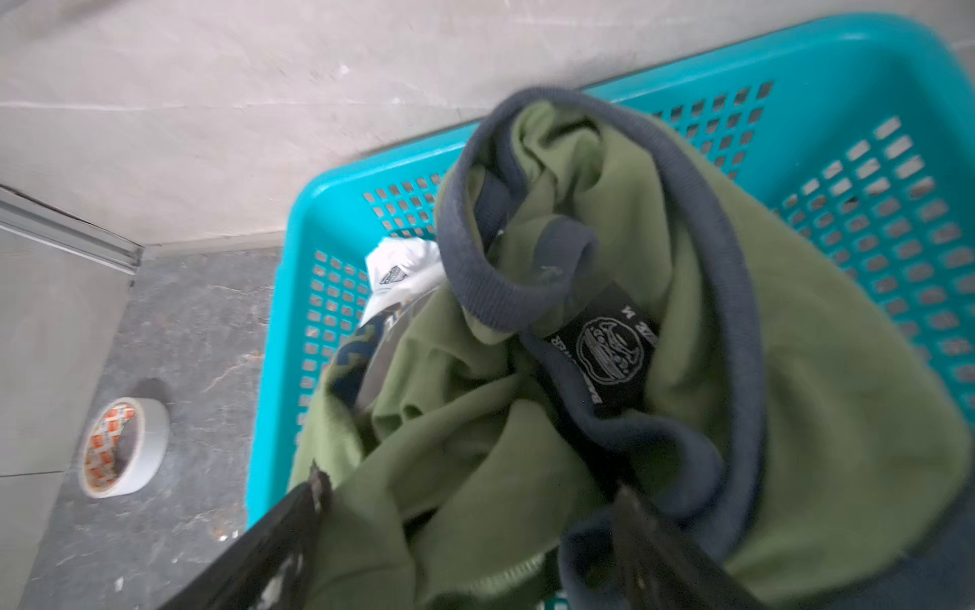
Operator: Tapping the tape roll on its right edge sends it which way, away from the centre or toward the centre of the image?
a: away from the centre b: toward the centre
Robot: a: away from the centre
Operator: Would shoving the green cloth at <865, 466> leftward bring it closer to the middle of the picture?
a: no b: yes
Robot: b: yes
